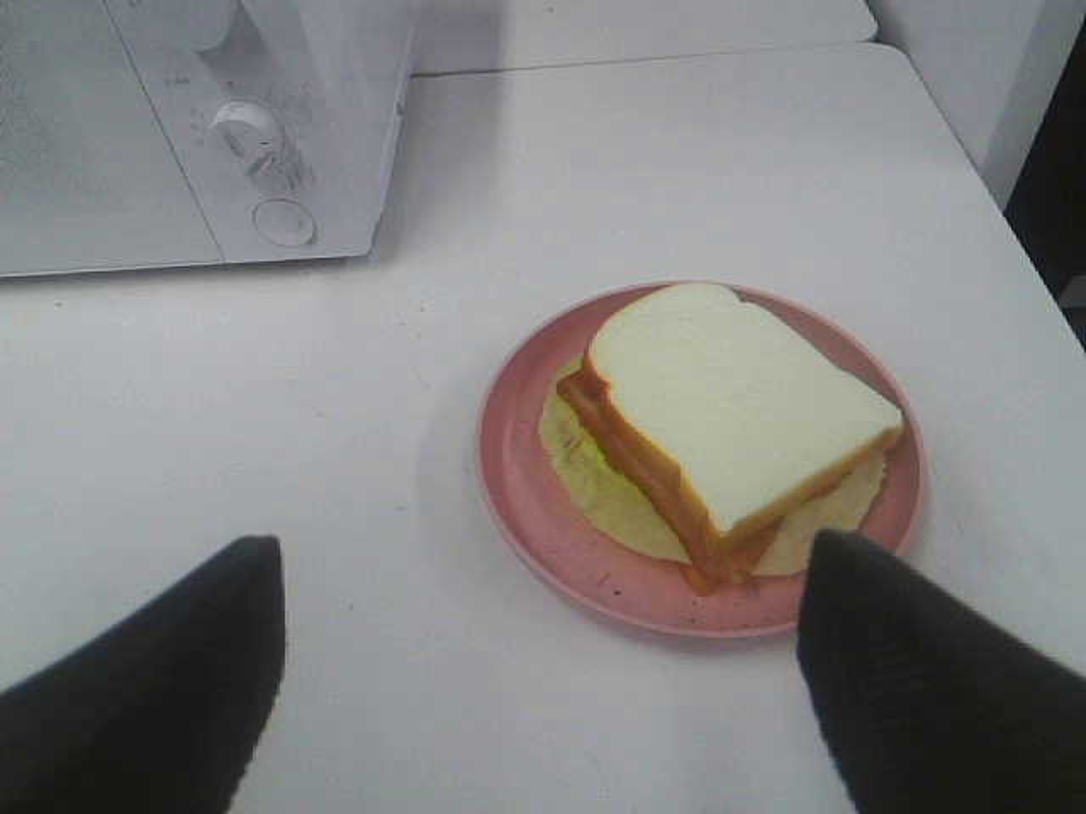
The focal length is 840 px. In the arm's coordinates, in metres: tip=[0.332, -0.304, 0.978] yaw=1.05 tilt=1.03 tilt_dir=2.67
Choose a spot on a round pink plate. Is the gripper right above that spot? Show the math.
Round pink plate: at (526, 484)
Spot straight below the gripper: below the image
Error right in the image: about -0.022 m
Error up in the image: about 0.171 m
Image right, in the arm's axes = (cos(yaw), sin(yaw)) = (cos(1.05), sin(1.05)) = (0.498, 0.867)
Image up, in the arm's axes = (-sin(yaw), cos(yaw)) = (-0.867, 0.498)
Move = error right * image right + error up * image up = -0.022 * (0.498, 0.867) + 0.171 * (-0.867, 0.498) = (-0.159, 0.066) m
Target = tip + move = (0.332, -0.304) + (-0.159, 0.066) = (0.173, -0.238) m
Distance to move = sqrt((-0.159)^2 + 0.066^2) = 0.172 m
Lined up (within 0.02 m)? 0.172 >= 0.02, so no
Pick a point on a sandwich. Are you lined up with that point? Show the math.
Sandwich: at (730, 416)
Spot straight below the gripper: below the image
Error right in the image: about 0.074 m
Error up in the image: about 0.168 m
Image right, in the arm's axes = (cos(yaw), sin(yaw)) = (cos(1.05), sin(1.05)) = (0.498, 0.867)
Image up, in the arm's axes = (-sin(yaw), cos(yaw)) = (-0.867, 0.498)
Move = error right * image right + error up * image up = 0.074 * (0.498, 0.867) + 0.168 * (-0.867, 0.498) = (-0.109, 0.148) m
Target = tip + move = (0.332, -0.304) + (-0.109, 0.148) = (0.223, -0.156) m
Distance to move = sqrt((-0.109)^2 + 0.148^2) = 0.184 m
Lined up (within 0.02 m)? 0.184 >= 0.02, so no
